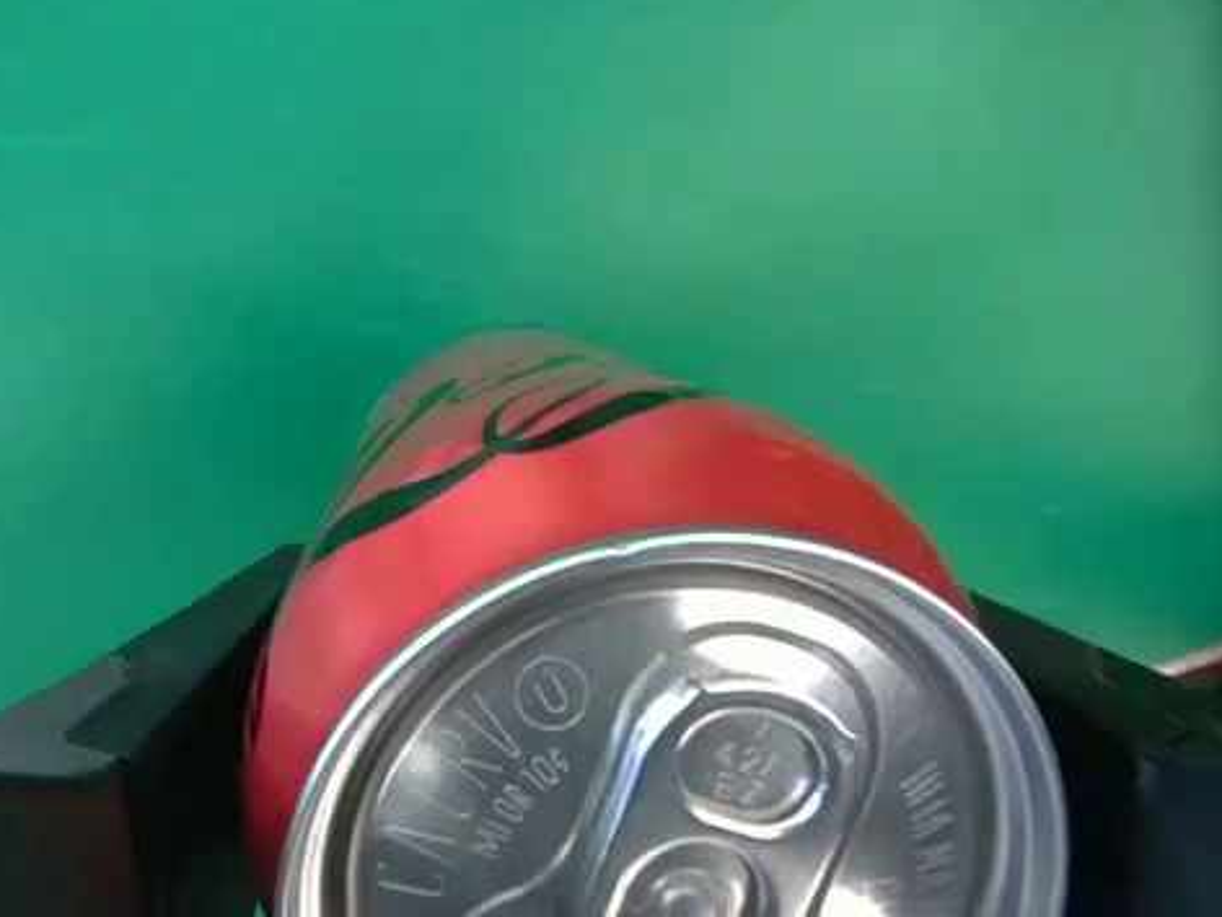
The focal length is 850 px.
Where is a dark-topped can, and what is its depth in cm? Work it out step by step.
Position in the image: (640, 695)
Edge pixels: (275, 625), (972, 625)
Size in the image = 972 - 275 = 697 px
Physical size ≈ 5.5 cm
Depth = focal length · physical size / size in the image = 850 · 5.5 / 697 = 6.7 cm
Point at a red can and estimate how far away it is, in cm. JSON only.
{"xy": [542, 452], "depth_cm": 6.8}
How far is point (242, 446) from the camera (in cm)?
16.9
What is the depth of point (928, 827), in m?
0.065
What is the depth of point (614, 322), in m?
0.169
